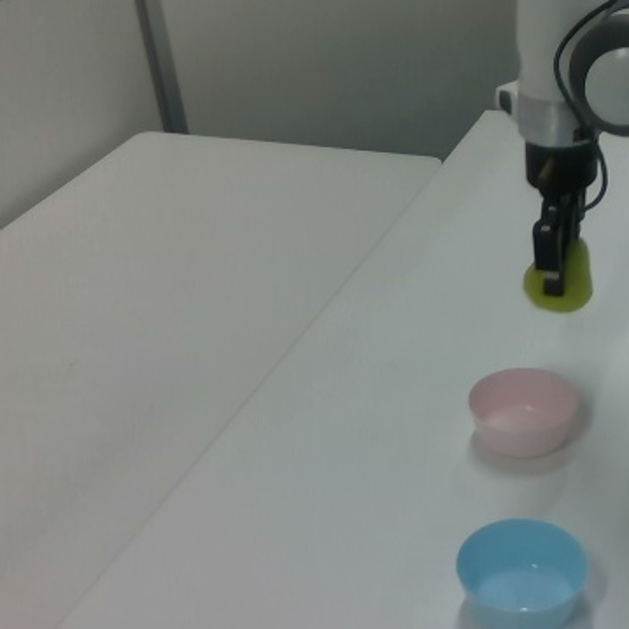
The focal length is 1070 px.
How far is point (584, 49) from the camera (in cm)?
90.0
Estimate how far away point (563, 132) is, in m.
1.028
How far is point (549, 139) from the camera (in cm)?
103.6
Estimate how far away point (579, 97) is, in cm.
92.5
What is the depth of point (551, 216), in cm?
108.7
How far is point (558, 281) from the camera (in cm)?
113.8
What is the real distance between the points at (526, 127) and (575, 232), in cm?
16.7
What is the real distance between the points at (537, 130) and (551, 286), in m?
0.178
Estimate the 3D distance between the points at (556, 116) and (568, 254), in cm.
21.1
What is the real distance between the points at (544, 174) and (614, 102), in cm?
18.1
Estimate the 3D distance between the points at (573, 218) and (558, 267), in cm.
5.4
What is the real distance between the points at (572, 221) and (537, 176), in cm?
6.4
